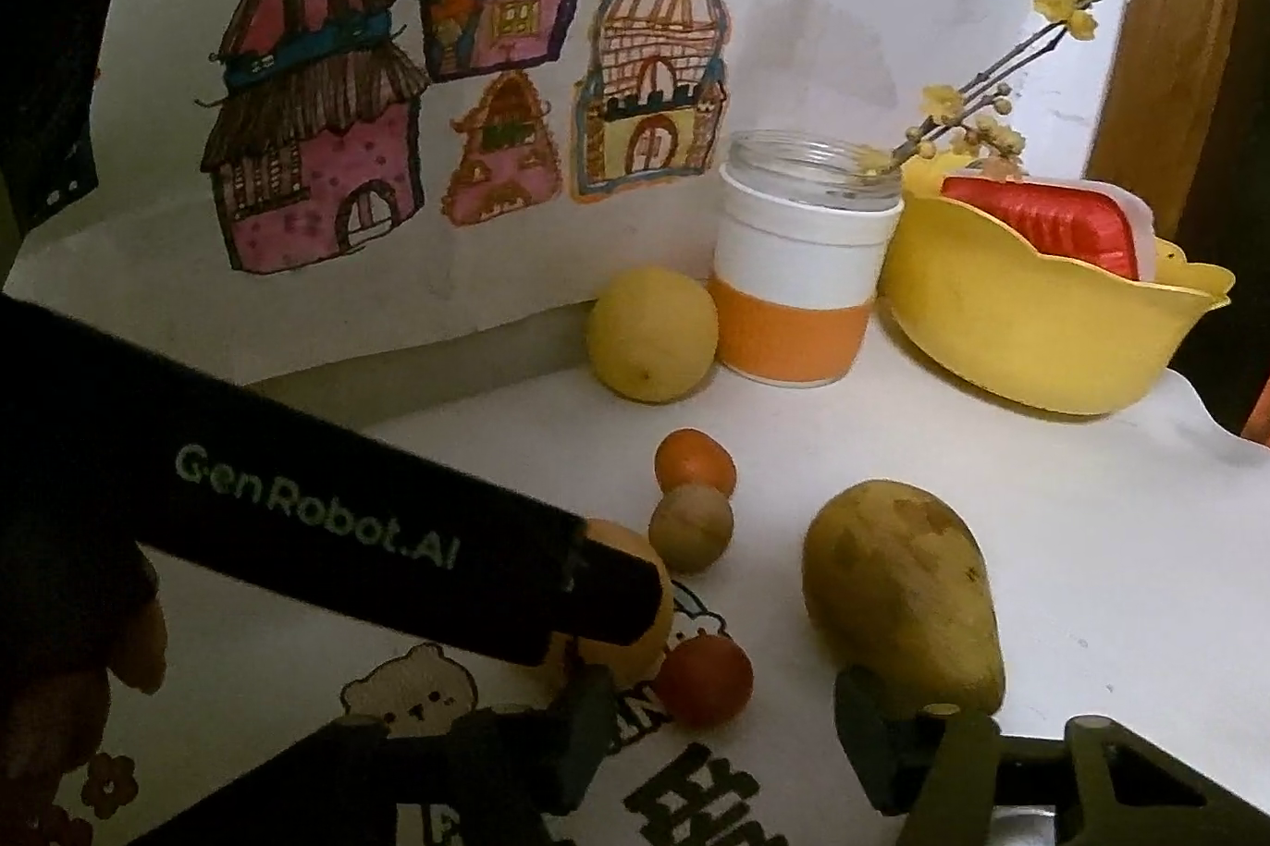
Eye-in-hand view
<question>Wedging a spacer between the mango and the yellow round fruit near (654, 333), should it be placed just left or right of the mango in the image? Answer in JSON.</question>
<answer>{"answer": "left"}</answer>
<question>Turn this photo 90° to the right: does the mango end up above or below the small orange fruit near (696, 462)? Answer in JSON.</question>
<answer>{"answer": "below"}</answer>
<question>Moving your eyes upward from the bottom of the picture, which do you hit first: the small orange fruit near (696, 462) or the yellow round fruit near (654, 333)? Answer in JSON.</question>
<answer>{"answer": "the small orange fruit"}</answer>
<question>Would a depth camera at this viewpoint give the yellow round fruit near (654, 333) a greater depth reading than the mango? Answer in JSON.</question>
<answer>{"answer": "yes"}</answer>
